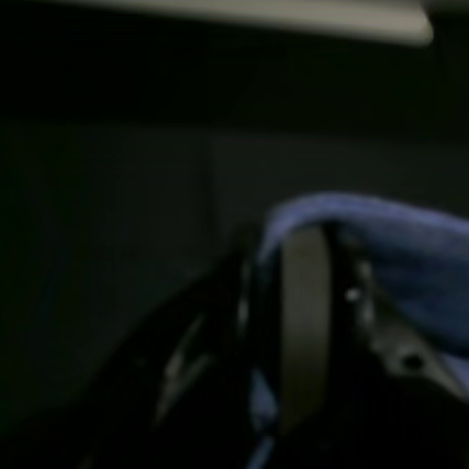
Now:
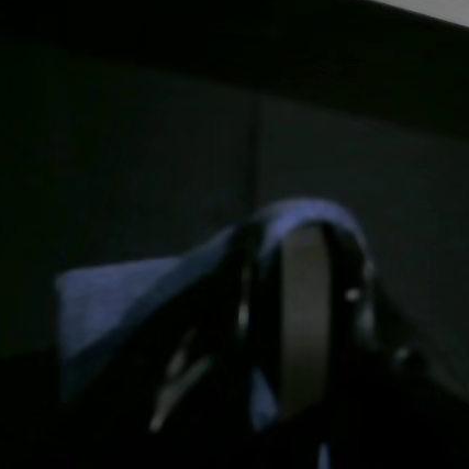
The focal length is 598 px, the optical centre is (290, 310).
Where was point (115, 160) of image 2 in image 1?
[92, 211]
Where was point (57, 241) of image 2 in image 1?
[55, 288]
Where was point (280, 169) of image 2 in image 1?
[235, 196]
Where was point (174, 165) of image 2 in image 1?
[143, 207]
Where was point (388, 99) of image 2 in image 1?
[320, 117]
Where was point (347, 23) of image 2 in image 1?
[275, 53]
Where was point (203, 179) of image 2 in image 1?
[170, 215]
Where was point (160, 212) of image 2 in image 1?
[138, 250]
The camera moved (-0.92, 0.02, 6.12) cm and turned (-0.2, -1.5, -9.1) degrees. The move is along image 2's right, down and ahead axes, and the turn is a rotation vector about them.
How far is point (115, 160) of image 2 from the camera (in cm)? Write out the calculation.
In image 1: (92, 211)
Lens distortion: small
Corrected for the turn = (92, 211) rotated by (0.2, 1.5, 9.1) degrees = (127, 181)
Parallax in y = 181 - 160 = 21 px
Pixels from centre = 181 - 310 = -129 px
Depth = (focal length * move down - pixels from centre * move ahead) / parallax = (598 * 0.02 - (-129) * 6.12) / 21 = (11.96 - (-789.48)) / 21 = 801.44 / 21 = 38.2 cm
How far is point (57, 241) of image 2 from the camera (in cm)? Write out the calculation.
In image 1: (55, 288)
Lens distortion: small
Corrected for the turn = (55, 288) rotated by (0.2, 1.5, 9.1) degrees = (79, 251)
Parallax in x = 79 - 57 = 22 px
Pixels from centre = 79 - 290 = -211 px
Depth = (focal length * move right - pixels from centre * move ahead) / parallax = (598 * (-0.92) - (-211) * 6.12) / 22 = (-550.16 - (-1291.32)) / 22 = 741.16 / 22 = 33.7 cm
